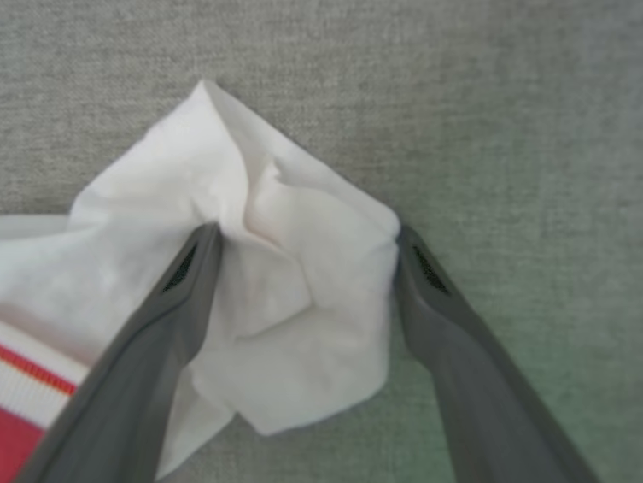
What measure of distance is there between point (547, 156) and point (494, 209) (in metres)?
0.016

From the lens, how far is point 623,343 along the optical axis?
9.5cm

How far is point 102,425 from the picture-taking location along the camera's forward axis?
6.0 centimetres

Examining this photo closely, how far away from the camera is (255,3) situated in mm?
90

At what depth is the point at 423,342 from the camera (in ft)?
0.269

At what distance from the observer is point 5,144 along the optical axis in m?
0.098

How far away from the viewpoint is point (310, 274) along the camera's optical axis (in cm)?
9.1

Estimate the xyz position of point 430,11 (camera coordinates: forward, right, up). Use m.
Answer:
(0.088, 0.024, 0.050)

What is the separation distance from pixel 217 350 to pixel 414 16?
85mm

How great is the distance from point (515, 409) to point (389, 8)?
0.081 meters

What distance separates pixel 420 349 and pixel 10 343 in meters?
0.081

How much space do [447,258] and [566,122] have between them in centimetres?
3.8

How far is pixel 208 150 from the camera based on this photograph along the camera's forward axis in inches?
3.45

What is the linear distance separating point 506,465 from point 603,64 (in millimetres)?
81

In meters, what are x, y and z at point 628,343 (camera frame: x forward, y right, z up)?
(0.095, 0.067, -0.022)

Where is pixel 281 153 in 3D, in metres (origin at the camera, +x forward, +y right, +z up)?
(0.092, -0.009, 0.020)

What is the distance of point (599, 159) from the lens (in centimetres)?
9.0

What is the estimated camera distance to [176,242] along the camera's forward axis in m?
0.090
